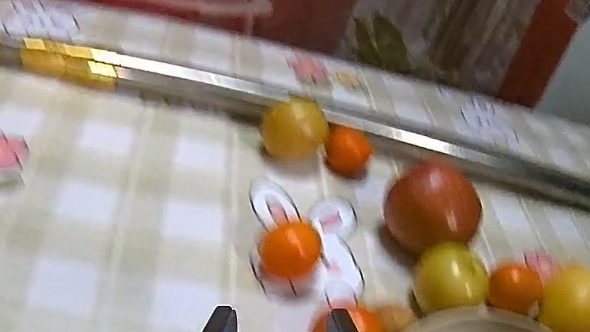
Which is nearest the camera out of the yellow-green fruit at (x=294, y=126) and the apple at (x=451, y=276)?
Looks like the apple.
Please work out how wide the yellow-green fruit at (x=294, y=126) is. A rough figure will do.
About 5 centimetres.
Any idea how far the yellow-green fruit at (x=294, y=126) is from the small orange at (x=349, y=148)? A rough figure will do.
It's about 5 centimetres.
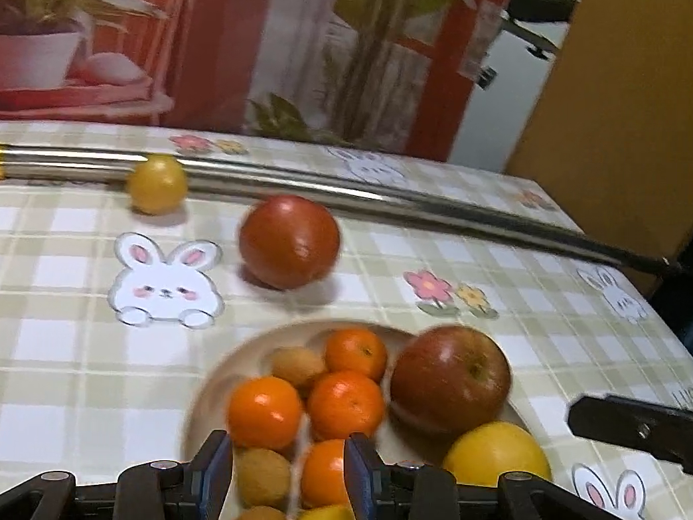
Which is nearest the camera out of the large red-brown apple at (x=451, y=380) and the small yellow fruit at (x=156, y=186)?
Looks like the large red-brown apple.
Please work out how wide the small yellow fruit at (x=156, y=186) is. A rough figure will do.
About 4 centimetres.
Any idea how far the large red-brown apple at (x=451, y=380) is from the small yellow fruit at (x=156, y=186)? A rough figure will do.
It's about 25 centimetres.
